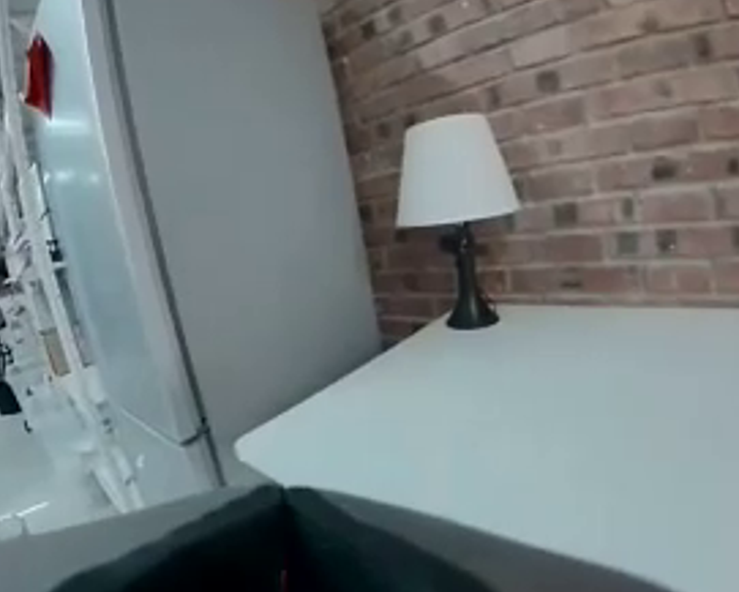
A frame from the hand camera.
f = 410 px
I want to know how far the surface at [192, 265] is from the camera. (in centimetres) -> 60.3 centimetres.
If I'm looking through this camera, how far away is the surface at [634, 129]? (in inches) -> 24.0 inches.
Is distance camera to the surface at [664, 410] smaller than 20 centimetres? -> No.
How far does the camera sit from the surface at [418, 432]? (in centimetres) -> 46.2 centimetres.
